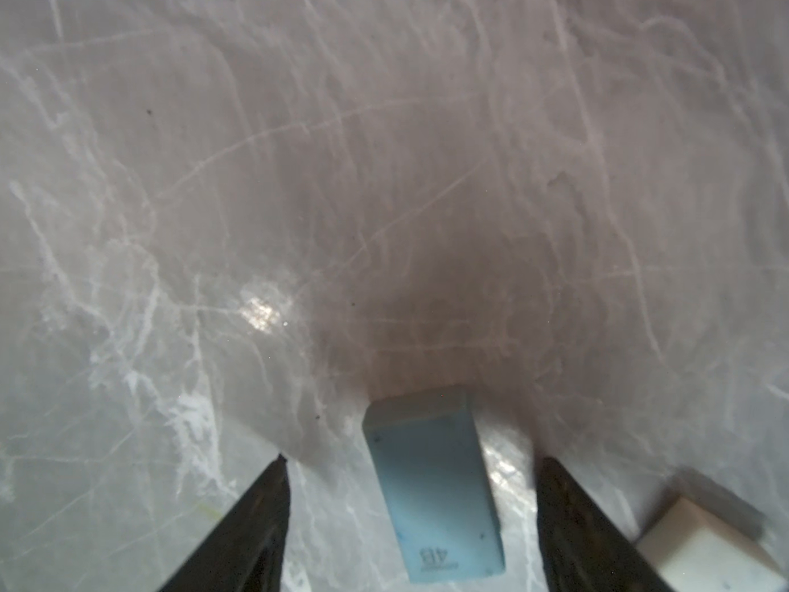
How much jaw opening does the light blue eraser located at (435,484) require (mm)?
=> Around 26 mm.
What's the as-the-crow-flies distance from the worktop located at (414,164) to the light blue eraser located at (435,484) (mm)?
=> Around 69 mm.
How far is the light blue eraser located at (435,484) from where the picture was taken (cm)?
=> Around 8.9 cm.
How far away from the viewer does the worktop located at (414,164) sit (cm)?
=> Around 8.3 cm.
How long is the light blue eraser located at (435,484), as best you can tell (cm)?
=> Around 4.6 cm.
